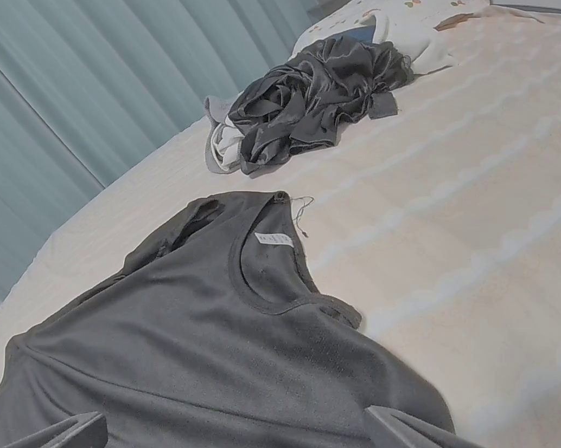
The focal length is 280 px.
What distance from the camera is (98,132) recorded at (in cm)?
139.6

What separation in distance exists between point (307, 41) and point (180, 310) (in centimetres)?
109.5

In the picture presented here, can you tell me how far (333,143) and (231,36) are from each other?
1.36m

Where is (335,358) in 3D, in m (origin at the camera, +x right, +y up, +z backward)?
(0.033, -0.073, -0.146)

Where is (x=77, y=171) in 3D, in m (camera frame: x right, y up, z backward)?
(-1.211, 0.368, -1.451)

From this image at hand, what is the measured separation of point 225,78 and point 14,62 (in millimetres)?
1212

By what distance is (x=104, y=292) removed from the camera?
1.097 ft

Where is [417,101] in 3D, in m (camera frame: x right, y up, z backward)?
(0.196, 0.177, -0.382)

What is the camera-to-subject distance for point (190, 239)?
1.104 ft

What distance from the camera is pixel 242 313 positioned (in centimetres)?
21.1

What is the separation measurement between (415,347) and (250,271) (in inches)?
5.84

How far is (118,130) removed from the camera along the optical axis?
1425 millimetres

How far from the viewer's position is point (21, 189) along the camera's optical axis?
1.38 metres

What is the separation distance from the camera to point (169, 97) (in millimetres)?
1421

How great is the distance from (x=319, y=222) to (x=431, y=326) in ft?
0.46

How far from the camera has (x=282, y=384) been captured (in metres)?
0.15

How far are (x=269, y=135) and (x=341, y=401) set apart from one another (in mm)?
350

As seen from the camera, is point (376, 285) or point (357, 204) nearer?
point (376, 285)

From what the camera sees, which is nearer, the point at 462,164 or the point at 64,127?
the point at 462,164

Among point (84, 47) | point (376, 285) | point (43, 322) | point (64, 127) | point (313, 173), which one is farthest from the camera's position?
point (64, 127)

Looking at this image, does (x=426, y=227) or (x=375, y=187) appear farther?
(x=375, y=187)

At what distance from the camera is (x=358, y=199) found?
0.885 feet

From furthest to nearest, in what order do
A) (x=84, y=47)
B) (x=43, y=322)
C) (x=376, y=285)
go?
(x=84, y=47)
(x=43, y=322)
(x=376, y=285)
